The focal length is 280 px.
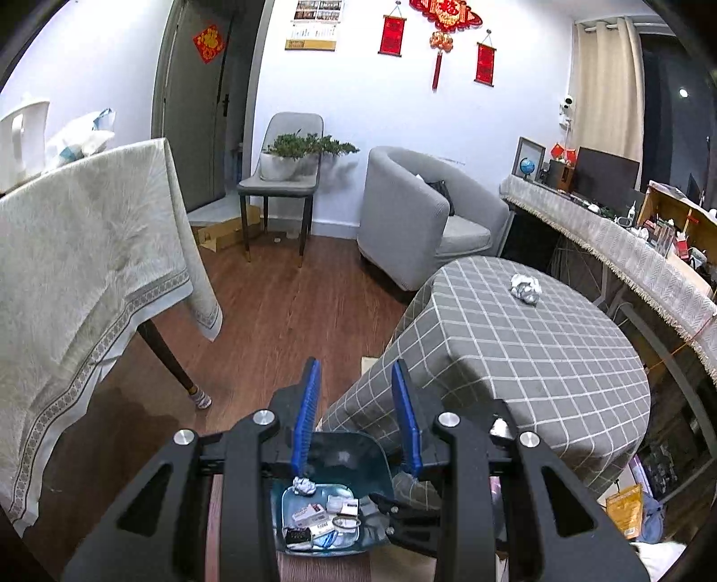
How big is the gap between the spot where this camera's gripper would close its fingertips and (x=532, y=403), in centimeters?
24.0

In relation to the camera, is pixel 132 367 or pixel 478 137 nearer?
pixel 132 367

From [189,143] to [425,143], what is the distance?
190.2cm

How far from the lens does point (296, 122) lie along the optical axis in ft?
4.53

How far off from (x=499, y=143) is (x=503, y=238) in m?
0.68

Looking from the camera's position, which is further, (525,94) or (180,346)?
(525,94)

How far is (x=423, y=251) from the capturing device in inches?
43.14

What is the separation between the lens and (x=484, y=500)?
1.68 inches

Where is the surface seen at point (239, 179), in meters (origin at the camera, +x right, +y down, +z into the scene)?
(-1.236, -1.244, 2.545)

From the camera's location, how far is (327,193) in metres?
1.71

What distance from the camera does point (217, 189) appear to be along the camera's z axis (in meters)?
2.33

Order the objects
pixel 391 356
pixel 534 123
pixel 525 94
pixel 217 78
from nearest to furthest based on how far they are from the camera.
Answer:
pixel 391 356
pixel 525 94
pixel 534 123
pixel 217 78

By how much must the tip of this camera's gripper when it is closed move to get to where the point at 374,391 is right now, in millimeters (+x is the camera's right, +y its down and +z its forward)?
(30, 115, 288)

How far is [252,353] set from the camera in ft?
3.00

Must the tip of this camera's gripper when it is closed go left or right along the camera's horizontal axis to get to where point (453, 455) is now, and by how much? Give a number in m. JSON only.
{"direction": "right", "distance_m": 0.025}

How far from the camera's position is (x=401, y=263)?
3.951 ft

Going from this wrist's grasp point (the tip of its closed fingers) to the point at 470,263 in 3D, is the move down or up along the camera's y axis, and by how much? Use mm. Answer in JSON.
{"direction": "up", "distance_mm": 104}

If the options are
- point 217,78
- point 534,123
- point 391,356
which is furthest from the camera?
point 217,78

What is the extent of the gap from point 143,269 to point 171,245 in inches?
2.69

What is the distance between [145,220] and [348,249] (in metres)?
1.44

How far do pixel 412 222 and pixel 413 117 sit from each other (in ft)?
2.90

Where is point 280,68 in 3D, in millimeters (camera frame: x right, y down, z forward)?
(-468, -1414, 1222)

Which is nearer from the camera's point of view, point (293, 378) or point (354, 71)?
point (293, 378)

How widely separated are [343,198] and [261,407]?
139.7cm

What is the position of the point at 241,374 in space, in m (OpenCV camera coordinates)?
(-0.382, 0.258, 0.834)

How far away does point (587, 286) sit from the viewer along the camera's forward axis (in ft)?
4.11

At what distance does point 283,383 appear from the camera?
2.750 feet
